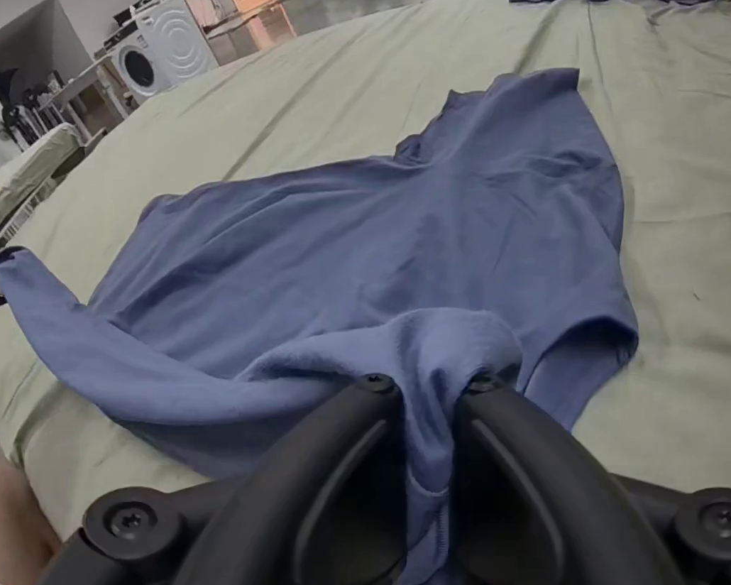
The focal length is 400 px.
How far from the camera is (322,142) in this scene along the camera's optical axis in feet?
1.655

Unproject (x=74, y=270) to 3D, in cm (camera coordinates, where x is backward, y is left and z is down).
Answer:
(-59.9, 50.6, -0.5)

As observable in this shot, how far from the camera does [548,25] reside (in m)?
0.480

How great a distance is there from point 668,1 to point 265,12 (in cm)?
647.2

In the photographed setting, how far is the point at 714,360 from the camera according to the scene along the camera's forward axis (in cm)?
17.5

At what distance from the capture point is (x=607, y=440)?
0.618 ft

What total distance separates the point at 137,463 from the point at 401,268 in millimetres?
283

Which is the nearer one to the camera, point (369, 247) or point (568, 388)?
point (568, 388)

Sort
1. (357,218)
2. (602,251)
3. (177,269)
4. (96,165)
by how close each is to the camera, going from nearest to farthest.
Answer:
1. (602,251)
2. (357,218)
3. (177,269)
4. (96,165)

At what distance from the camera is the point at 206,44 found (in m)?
2.812

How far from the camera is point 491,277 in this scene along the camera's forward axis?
0.263 meters

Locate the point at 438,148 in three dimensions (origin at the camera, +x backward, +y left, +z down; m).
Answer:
(-0.382, -0.072, -0.144)

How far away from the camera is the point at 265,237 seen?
418 mm

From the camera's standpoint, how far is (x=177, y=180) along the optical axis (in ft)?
2.071

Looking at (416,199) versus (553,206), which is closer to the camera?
(553,206)

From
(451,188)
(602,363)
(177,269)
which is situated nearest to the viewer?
(602,363)

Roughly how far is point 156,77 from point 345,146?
10.084ft

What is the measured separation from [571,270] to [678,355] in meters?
0.088

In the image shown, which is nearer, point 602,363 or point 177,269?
point 602,363

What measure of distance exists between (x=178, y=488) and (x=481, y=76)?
552 millimetres

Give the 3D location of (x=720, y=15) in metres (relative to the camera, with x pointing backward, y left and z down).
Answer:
(-0.316, -0.502, -0.362)

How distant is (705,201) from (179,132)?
0.959 metres

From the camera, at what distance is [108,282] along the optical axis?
0.511 meters
